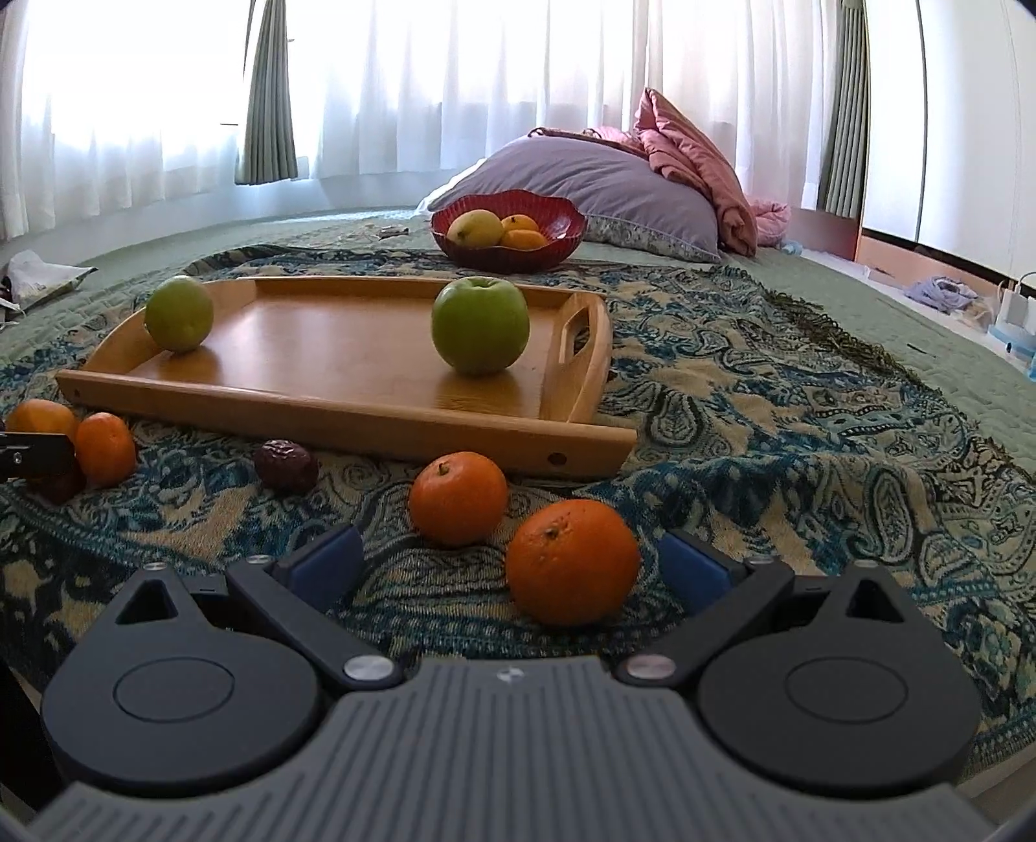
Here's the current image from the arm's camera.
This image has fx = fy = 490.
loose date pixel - (285, 465)
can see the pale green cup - N.
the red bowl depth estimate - 22.8 in.
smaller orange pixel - (458, 497)
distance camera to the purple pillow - 37.3 in.
